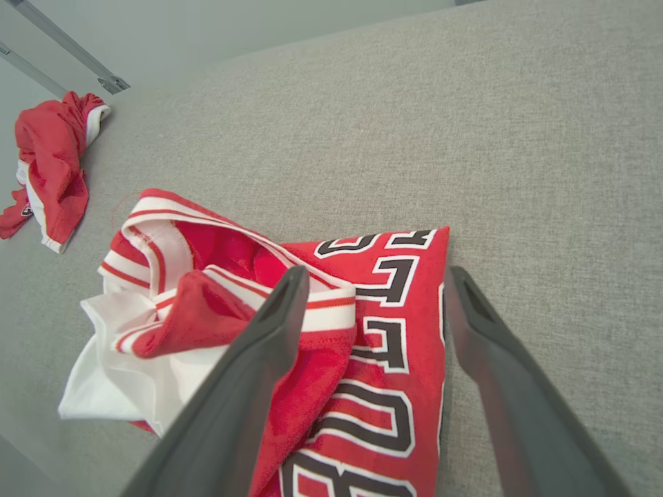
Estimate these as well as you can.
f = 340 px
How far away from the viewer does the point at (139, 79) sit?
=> 38.3 inches.
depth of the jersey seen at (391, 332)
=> 6.2 inches.
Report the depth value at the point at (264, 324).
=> 3.3 inches.
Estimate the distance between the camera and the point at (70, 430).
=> 11.7 inches.
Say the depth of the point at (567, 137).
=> 7.2 inches.
